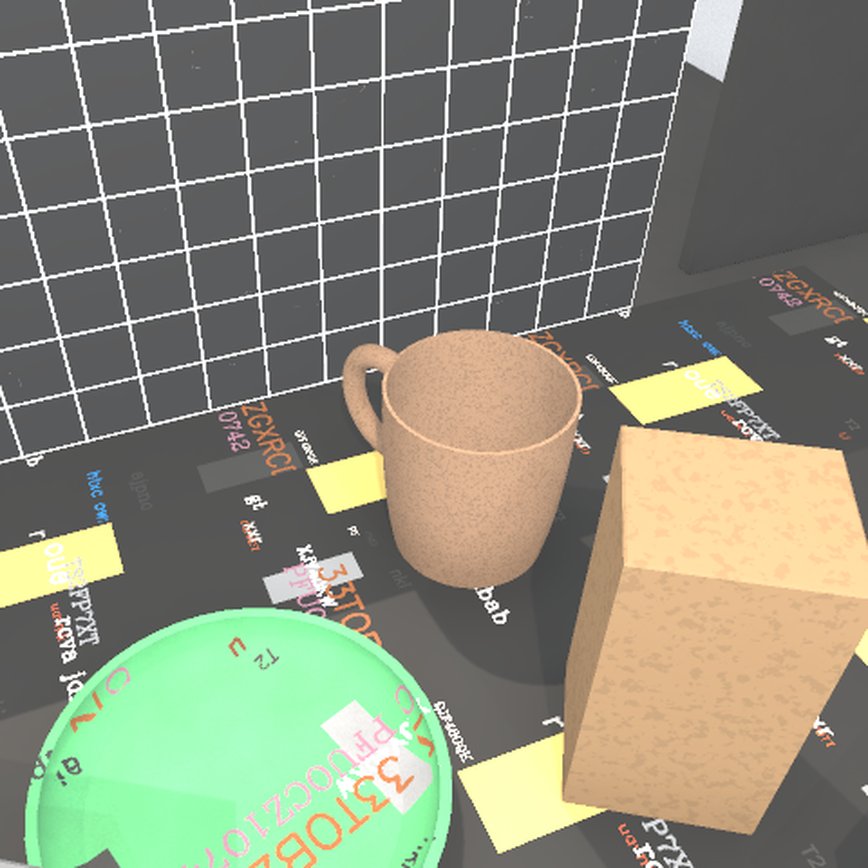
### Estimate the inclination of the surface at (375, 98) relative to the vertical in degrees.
0 degrees

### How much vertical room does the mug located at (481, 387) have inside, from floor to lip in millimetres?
75 mm

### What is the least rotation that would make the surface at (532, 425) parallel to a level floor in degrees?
87 degrees

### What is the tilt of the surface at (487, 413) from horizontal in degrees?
87 degrees

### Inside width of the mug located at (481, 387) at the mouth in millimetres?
70 mm

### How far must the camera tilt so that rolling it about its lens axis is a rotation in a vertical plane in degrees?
41 degrees

